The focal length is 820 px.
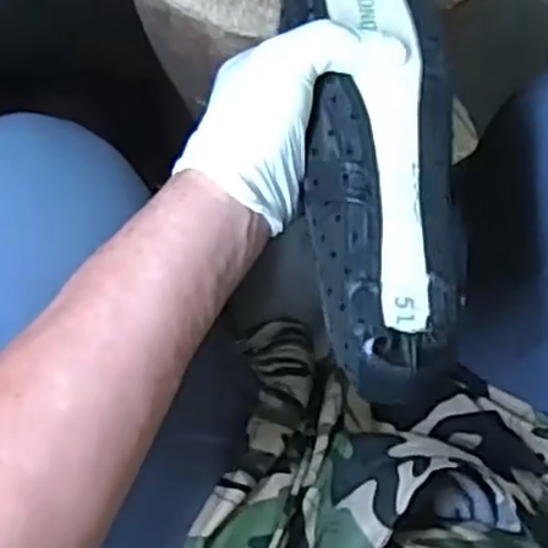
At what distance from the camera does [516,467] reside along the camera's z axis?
0.506 metres

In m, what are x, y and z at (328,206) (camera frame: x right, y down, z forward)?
(0.027, -0.035, 0.415)

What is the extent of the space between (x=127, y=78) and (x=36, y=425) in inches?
21.62

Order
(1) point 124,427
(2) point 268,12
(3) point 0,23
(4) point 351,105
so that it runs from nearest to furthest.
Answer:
(1) point 124,427
(4) point 351,105
(2) point 268,12
(3) point 0,23

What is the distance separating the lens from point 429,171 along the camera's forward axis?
411 millimetres

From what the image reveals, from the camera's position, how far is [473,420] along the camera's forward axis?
536 millimetres

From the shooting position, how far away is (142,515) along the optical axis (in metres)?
0.437

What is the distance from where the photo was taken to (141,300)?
383 mm

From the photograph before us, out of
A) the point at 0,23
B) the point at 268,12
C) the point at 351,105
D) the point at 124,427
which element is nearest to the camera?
the point at 124,427

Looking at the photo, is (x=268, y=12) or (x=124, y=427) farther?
(x=268, y=12)

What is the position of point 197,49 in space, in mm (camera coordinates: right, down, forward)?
(-53, -154, 551)

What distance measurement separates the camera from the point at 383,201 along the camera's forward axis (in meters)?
0.405

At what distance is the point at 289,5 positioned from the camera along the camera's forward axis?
44.8 centimetres

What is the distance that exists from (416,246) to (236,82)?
125 millimetres

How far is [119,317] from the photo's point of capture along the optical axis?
0.378m

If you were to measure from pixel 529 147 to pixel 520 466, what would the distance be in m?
0.201

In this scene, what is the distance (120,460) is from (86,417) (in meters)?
0.027

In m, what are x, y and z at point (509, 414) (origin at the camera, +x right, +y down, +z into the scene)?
(0.141, 0.084, 0.524)

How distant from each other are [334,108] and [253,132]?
0.152 ft

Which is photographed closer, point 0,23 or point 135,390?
point 135,390

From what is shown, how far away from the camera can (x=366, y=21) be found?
0.437 metres

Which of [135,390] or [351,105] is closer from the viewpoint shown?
[135,390]

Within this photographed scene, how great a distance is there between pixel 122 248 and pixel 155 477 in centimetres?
12.8
